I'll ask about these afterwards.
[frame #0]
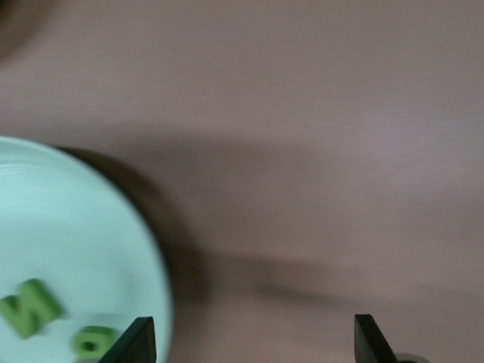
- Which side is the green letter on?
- Left
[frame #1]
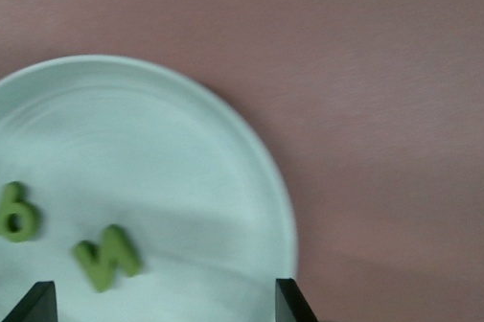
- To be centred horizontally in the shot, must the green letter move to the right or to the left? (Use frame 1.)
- Right
